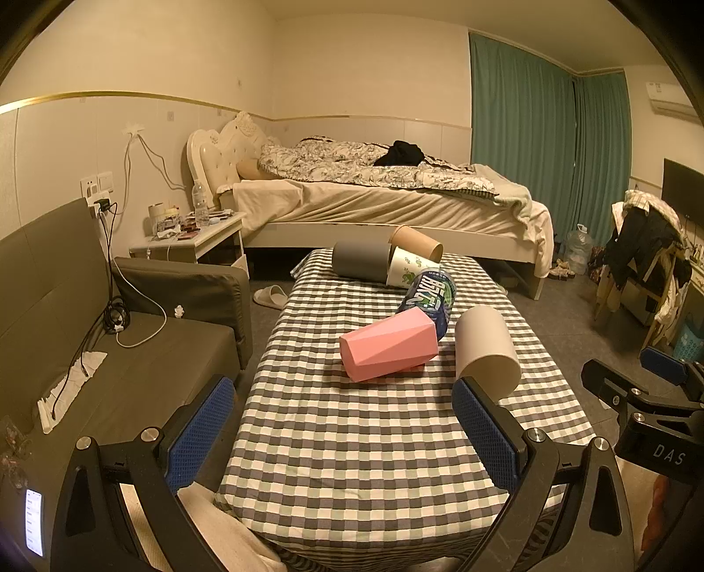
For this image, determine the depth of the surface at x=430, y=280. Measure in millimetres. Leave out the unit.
349
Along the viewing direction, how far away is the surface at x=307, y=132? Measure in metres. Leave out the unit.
2.343
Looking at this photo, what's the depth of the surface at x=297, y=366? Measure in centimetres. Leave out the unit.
30.0
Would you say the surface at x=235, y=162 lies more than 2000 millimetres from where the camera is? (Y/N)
N
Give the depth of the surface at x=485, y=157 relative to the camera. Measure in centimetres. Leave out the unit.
229.8
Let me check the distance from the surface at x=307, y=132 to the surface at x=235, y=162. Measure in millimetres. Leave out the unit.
1217
